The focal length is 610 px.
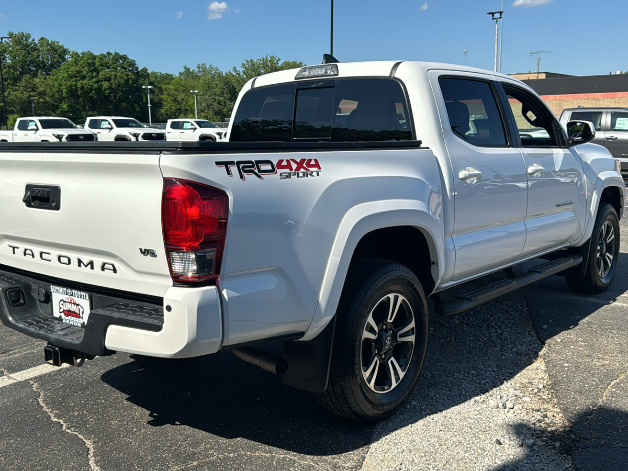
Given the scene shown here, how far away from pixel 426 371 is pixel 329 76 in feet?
6.94

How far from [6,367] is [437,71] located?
3488 mm

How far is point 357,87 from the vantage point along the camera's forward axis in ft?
13.4

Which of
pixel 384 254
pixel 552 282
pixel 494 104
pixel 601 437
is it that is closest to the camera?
pixel 601 437

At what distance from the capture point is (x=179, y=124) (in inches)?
1380

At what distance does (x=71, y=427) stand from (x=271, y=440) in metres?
1.09

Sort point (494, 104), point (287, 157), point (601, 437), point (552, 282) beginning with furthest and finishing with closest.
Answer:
point (552, 282) > point (494, 104) > point (601, 437) > point (287, 157)

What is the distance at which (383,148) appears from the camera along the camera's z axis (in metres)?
3.31

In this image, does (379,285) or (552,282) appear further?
(552,282)

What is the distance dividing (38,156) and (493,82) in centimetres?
320

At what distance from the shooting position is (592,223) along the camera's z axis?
5.67 m

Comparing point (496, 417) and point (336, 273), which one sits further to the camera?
point (496, 417)

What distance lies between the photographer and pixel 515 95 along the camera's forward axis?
4.97m

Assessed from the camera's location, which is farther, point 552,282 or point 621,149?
point 621,149

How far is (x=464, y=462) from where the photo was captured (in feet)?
9.70

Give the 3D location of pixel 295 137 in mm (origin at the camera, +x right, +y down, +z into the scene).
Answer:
(-134, -701, 4377)

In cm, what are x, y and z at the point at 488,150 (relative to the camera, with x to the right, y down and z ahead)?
(117, -57, 413)

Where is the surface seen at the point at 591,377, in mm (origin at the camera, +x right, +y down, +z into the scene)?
(1811, 926, 4037)

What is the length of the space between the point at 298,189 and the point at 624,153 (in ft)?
50.2

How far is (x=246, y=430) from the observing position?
3259mm

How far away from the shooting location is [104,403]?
3.56 meters

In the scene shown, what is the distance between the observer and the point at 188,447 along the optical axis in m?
3.07

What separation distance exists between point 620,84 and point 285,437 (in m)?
51.4
